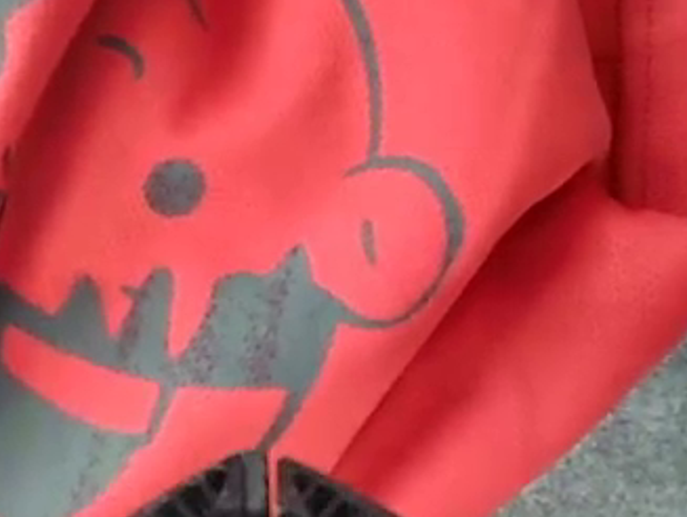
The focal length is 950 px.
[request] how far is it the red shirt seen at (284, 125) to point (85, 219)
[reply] 1.4 inches
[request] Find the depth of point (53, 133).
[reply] 5.9 inches
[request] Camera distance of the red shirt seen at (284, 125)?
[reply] 6.0 inches
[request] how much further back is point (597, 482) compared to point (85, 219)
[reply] 2.3 inches
